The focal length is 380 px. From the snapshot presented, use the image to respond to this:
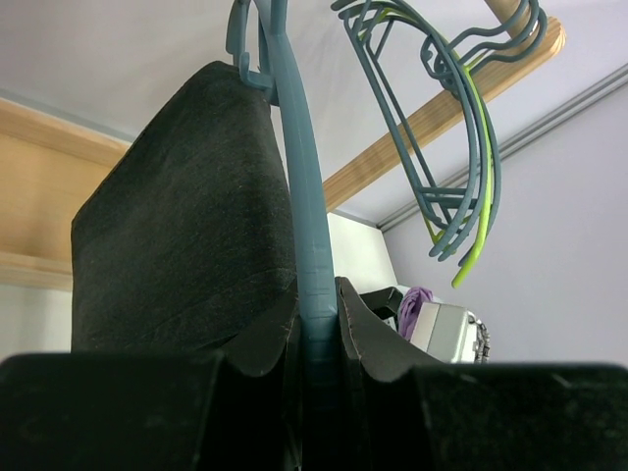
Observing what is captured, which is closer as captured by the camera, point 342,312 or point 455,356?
point 342,312

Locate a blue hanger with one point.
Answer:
(302, 177)

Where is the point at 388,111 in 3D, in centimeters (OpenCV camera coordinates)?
(8.4, -15.1, 46.4)

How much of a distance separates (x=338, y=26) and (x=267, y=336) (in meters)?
0.633

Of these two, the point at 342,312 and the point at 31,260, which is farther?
the point at 31,260

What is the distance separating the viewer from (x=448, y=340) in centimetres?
18.9

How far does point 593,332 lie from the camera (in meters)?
0.788

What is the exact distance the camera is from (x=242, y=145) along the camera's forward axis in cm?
21.3

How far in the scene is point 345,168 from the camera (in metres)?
0.588

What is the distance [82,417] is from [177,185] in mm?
214

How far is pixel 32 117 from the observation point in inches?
21.16

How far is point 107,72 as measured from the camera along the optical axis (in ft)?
1.953

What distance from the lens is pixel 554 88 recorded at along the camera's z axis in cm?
83.7

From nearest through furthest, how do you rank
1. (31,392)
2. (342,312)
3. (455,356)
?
(31,392) → (342,312) → (455,356)

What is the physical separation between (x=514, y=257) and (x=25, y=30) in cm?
102.5

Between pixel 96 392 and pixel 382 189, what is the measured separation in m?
1.039

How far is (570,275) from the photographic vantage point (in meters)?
0.836

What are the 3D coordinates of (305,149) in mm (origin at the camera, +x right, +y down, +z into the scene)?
(-4, -28, 125)
